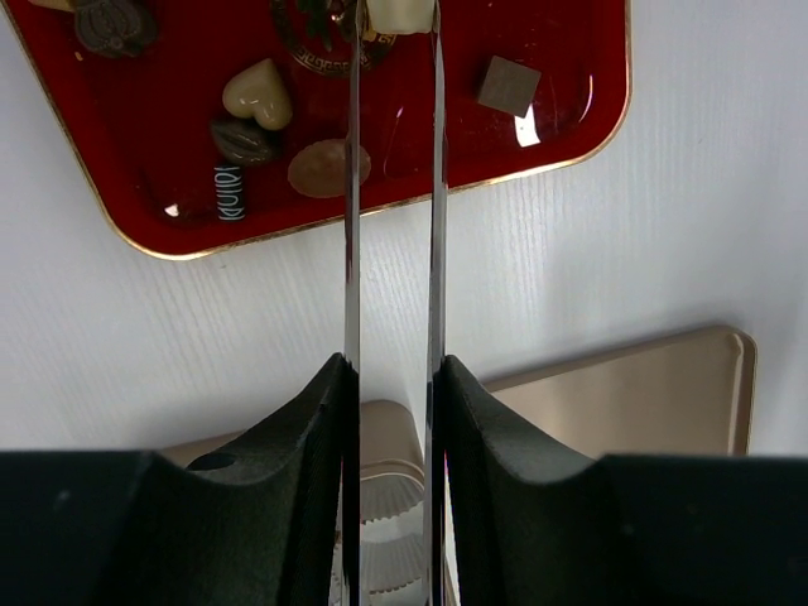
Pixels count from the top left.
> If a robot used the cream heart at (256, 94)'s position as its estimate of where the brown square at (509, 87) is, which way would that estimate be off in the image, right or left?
left
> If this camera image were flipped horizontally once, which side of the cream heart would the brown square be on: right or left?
left
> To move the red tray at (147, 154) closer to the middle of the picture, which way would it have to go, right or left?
right
